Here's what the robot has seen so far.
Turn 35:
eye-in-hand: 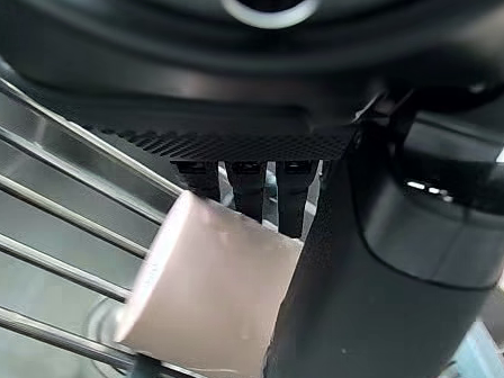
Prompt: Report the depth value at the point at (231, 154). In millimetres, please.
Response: Close to 90 mm.

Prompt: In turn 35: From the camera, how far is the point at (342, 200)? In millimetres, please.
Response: Roughly 72 mm.

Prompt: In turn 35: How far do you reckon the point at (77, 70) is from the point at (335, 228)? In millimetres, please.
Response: About 55 mm apart.

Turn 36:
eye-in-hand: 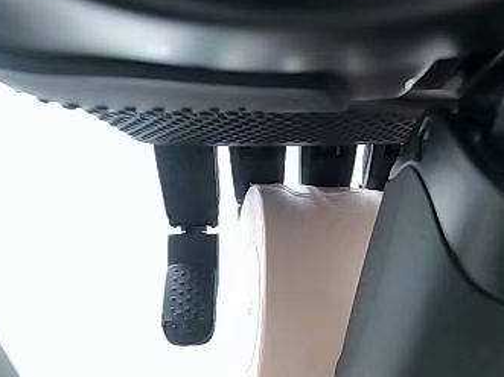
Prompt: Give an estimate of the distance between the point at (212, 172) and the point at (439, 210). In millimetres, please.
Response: The distance is about 95 mm.

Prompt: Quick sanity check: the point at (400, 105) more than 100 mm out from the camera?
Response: No.

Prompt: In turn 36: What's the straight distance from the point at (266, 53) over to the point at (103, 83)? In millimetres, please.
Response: About 22 mm.

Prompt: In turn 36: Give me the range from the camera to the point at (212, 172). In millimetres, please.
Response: About 149 mm from the camera.

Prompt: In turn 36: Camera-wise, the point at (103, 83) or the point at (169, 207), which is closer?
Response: That's the point at (103, 83).

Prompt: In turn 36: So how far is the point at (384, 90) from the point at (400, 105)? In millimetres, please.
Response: About 15 mm.

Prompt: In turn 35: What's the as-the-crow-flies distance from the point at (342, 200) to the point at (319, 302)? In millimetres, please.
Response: Close to 24 mm.

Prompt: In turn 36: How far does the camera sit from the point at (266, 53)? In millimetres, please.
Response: I'd say 57 mm.

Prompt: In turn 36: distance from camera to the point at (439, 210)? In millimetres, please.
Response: Roughly 63 mm from the viewpoint.

